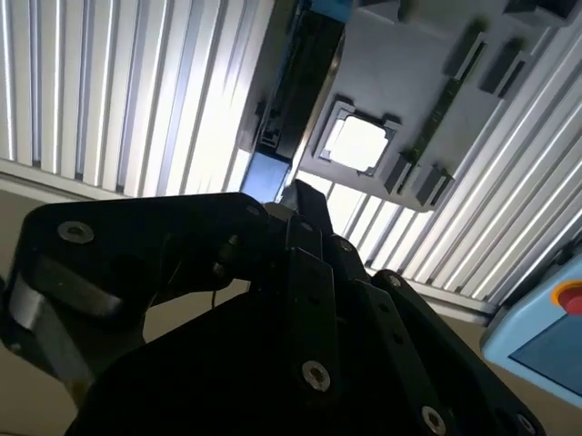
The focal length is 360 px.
Given pixel x=207, y=197 and pixel x=55, y=105, return the one farther from the camera. -> pixel x=55, y=105
Which has the larger depth value, pixel x=92, y=249 or pixel x=88, y=169? -> pixel x=88, y=169
What is the depth value of pixel x=527, y=127 (millimeters)? Number only. -> 328
how far away is pixel x=535, y=139 from the camera in this shot
Report lengths in millimeters. Number only. -> 334
Find the depth of pixel x=561, y=272. Report lengths in millimeters. Number only. -> 378
